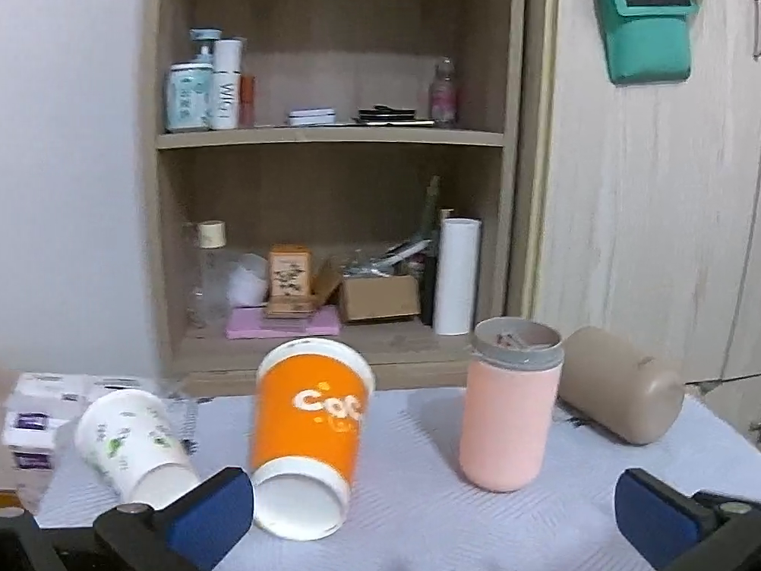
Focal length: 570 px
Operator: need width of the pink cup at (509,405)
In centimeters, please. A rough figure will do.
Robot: Around 6 centimeters across.
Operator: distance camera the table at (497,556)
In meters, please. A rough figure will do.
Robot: Maybe 0.33 meters.
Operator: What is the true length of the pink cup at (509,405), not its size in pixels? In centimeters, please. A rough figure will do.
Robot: Roughly 12 centimeters.
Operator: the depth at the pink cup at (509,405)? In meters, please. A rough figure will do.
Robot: I'd say 0.36 meters.
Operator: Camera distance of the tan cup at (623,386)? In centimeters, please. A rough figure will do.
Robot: I'd say 44 centimeters.
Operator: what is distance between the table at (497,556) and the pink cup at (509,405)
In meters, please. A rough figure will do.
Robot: About 0.10 meters.
